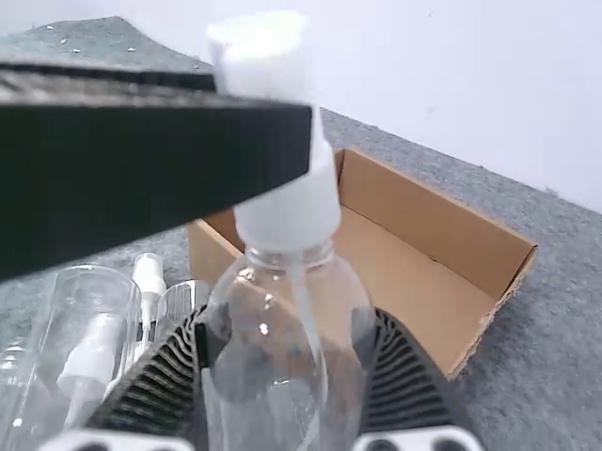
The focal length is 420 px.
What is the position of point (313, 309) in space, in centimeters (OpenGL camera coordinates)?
(0.1, -1.9, -9.5)

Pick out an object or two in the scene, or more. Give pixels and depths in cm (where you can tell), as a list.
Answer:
- box (433,255): 32.3 cm
- clear bottle (283,377)

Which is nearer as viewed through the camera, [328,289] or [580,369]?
[328,289]

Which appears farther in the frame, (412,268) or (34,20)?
(34,20)

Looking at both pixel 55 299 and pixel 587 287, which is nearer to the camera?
pixel 55 299

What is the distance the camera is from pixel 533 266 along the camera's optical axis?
32.3 cm

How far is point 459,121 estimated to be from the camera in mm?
433

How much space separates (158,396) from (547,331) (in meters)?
0.267

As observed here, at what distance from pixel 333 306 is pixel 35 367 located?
197mm

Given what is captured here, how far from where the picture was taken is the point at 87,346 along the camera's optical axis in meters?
0.227

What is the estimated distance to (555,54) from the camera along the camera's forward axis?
14.20 inches

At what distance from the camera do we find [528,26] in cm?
36.2

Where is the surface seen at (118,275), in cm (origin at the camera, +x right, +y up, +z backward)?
(-12.1, -3.1, -27.0)

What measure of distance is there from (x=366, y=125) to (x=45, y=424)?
39.6 centimetres

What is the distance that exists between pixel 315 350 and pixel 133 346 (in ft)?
0.557

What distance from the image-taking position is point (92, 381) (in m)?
0.213

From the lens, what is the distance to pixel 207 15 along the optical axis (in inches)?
23.07

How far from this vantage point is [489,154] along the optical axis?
431 mm
